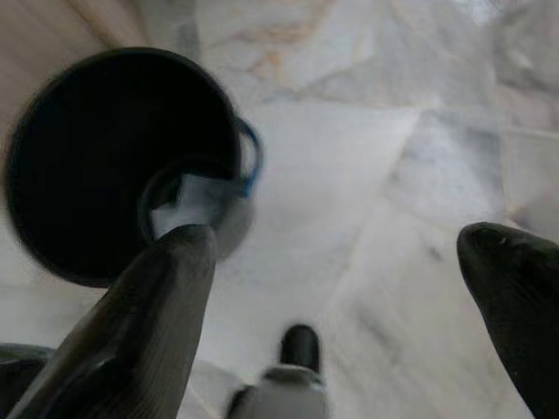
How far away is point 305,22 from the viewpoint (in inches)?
29.24

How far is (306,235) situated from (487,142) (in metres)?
0.375

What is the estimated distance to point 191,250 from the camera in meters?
0.082

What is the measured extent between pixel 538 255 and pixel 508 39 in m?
0.806

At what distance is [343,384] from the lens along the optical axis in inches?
24.64

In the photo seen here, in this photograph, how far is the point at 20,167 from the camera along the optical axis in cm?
45.2

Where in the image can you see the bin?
(101, 157)

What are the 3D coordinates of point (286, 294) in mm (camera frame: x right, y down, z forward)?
(11, 152, 661)

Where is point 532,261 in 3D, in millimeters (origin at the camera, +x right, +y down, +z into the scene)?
(48, 10, 70)

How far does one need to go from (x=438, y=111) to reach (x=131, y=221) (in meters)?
0.602

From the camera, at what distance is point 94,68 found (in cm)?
46.0

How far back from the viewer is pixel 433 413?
2.007 feet

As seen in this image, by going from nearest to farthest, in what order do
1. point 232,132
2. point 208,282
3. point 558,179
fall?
point 208,282 → point 232,132 → point 558,179

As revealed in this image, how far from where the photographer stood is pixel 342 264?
26.05 inches

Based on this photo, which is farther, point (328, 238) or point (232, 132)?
point (328, 238)

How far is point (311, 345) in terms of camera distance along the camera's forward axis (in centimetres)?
61.9

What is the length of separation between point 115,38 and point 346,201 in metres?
0.448
